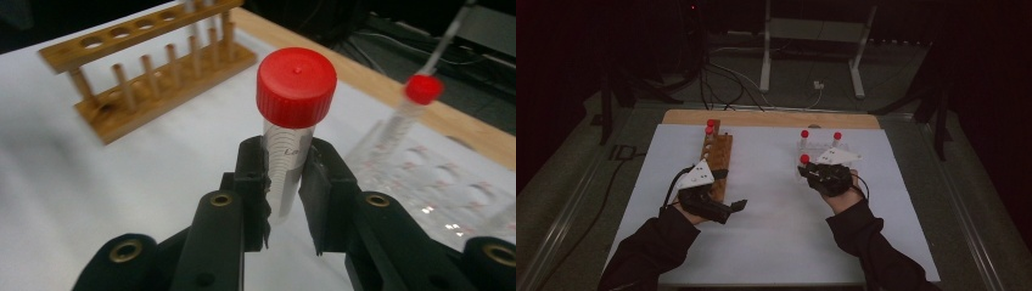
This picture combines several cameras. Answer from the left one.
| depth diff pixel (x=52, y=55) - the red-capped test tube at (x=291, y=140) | 0.17 meters |
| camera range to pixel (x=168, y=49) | 0.28 meters |
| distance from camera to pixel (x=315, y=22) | 1.47 meters |
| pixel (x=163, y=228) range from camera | 0.23 meters |
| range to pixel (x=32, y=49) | 0.39 meters |
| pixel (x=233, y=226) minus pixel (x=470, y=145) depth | -0.29 meters |
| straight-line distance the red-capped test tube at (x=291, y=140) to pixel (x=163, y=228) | 0.20 meters |
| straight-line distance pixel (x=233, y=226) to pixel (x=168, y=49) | 0.27 meters |
